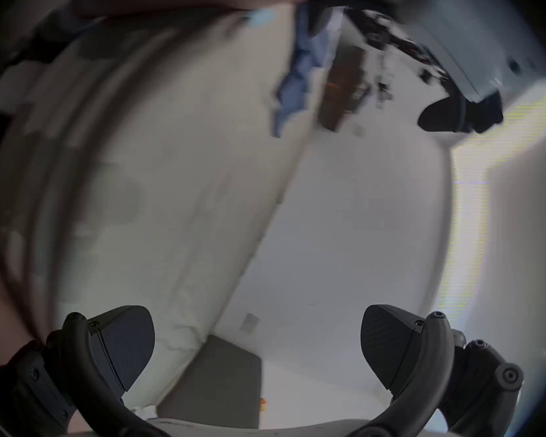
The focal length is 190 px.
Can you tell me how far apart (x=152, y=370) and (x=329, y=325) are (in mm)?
1472

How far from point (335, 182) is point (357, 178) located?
26.8cm

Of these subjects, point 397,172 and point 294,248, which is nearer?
point 294,248

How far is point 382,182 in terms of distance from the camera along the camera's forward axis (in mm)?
1760

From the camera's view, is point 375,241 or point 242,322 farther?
point 375,241

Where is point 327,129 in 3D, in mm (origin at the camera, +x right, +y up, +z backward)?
(600, 946, -1830)

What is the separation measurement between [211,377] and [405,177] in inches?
101.32

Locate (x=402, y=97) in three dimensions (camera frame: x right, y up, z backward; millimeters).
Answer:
(1613, 1463, -1635)

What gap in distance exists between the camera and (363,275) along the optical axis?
5.091 feet

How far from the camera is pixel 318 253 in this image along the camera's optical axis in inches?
61.72

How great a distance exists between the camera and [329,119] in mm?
1720

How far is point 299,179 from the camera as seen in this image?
1.689 metres

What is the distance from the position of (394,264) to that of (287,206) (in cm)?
121.5

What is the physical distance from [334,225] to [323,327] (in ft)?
2.964

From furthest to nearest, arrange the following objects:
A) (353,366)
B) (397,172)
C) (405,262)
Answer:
1. (397,172)
2. (405,262)
3. (353,366)

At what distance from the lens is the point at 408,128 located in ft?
6.196

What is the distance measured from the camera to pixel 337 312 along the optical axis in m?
1.473

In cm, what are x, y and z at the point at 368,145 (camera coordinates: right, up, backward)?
(107.4, 80.4, -184.4)

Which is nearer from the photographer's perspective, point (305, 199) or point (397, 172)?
point (305, 199)

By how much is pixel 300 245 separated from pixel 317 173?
695mm

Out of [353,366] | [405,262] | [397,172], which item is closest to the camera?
[353,366]

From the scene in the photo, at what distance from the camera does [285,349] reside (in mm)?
1380

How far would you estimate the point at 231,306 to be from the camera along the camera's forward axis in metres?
1.430
